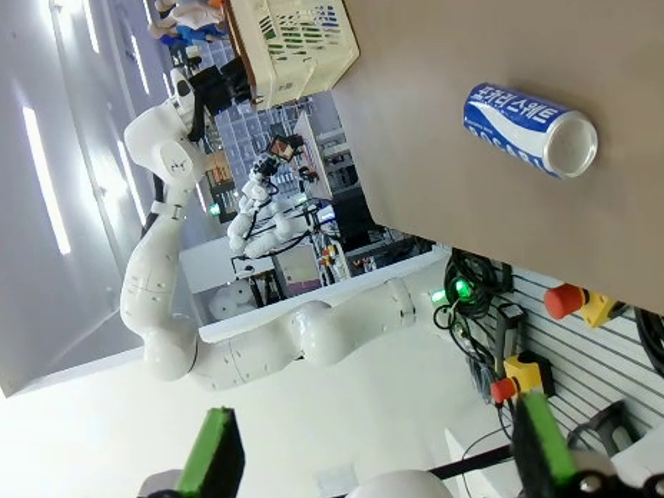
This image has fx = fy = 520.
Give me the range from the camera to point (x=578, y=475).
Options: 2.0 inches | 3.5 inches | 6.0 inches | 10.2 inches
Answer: 3.5 inches
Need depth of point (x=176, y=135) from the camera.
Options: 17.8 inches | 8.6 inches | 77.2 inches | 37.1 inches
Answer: 37.1 inches
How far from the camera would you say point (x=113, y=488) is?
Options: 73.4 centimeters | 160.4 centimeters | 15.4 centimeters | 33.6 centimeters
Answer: 160.4 centimeters
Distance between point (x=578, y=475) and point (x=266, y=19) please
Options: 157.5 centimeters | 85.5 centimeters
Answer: 85.5 centimeters
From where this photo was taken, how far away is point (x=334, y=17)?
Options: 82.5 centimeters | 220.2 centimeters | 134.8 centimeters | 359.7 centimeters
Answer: 82.5 centimeters
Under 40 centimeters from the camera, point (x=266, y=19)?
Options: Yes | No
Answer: No
